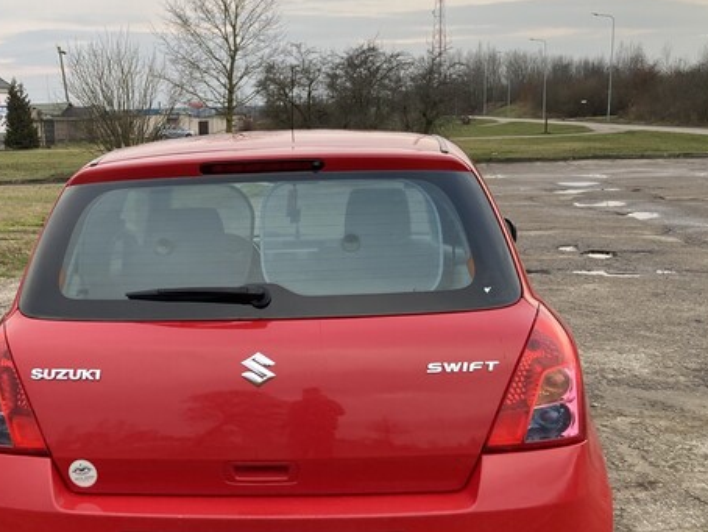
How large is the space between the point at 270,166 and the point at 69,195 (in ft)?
2.07

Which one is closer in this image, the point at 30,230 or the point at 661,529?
the point at 661,529

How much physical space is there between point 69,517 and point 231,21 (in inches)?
1323

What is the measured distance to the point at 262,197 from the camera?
9.03 ft

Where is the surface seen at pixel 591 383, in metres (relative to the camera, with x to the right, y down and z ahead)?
(1.43, 0.71, 6.10)

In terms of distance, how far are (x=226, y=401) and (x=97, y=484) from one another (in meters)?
0.39

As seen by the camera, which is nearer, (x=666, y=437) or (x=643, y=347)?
(x=666, y=437)

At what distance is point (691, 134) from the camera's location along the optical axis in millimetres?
53572

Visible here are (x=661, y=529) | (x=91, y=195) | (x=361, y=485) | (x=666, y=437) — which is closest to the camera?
(x=361, y=485)

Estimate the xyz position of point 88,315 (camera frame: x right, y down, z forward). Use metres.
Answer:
(-0.70, 0.13, 2.53)

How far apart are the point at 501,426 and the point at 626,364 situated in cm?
444

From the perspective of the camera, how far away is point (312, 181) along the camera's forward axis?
9.08 ft

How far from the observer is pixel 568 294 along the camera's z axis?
9.28 m

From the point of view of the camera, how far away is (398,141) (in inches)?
125

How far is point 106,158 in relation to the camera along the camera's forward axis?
309cm

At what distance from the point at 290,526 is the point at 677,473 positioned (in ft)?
9.25

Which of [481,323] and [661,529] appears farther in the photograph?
[661,529]

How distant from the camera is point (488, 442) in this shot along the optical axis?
2409mm

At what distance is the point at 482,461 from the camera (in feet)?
7.89

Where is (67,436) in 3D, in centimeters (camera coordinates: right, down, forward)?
(-71, 42, 237)

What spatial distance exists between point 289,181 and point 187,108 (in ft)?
101

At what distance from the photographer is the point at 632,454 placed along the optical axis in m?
4.85

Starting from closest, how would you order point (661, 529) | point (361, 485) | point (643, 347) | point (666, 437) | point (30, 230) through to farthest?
point (361, 485), point (661, 529), point (666, 437), point (643, 347), point (30, 230)
